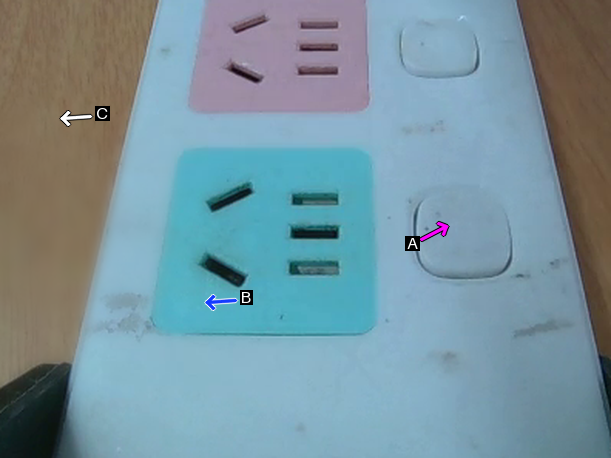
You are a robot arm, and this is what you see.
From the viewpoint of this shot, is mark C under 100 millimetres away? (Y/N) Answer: N.
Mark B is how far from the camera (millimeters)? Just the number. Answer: 95
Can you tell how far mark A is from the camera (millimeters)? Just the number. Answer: 100
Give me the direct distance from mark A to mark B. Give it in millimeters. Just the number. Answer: 40
